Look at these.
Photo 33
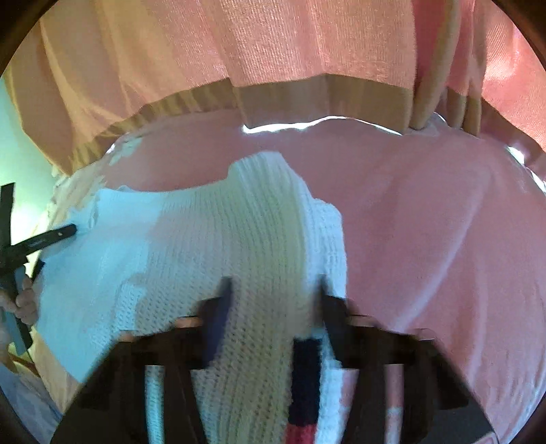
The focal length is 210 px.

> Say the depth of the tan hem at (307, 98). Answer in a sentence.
The tan hem at (307, 98) appears at a camera distance of 25.0 cm.
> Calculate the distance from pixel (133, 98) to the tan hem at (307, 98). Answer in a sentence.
The actual distance between pixel (133, 98) and the tan hem at (307, 98) is close to 35.7 cm.
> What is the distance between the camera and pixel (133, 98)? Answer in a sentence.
Pixel (133, 98) lies at roughly 31.5 cm from the camera.
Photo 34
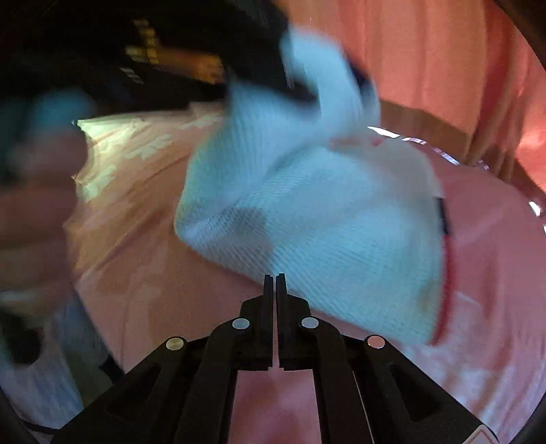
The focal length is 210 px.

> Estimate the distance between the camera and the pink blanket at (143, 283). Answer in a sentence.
Seen from the camera, the pink blanket at (143, 283) lies at a depth of 16.8 cm.
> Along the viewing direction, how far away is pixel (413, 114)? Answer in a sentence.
The range from the camera to pixel (413, 114) is 30.7 cm.
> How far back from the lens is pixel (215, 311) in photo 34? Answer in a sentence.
Pixel (215, 311) in photo 34 lies at roughly 15.0 cm from the camera.
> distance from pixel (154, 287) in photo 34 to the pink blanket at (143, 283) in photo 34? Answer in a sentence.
The actual distance between pixel (154, 287) in photo 34 and the pink blanket at (143, 283) in photo 34 is close to 1.4 cm.
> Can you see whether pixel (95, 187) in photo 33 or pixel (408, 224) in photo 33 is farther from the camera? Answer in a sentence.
From the camera's viewpoint, the farther of pixel (95, 187) in photo 33 and pixel (408, 224) in photo 33 is pixel (95, 187) in photo 33.
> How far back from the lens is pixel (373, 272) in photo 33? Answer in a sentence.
Pixel (373, 272) in photo 33 appears at a camera distance of 15.3 cm.
